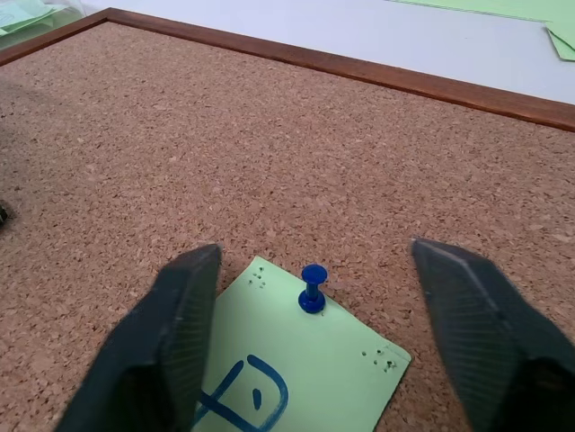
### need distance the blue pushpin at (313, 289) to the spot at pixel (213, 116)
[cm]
10.9

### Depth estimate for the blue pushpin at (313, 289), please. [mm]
95

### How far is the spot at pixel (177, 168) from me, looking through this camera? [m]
0.145

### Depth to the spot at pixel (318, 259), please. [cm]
11.1

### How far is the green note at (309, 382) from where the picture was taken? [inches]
3.4

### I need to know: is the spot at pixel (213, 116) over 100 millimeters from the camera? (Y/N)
Y

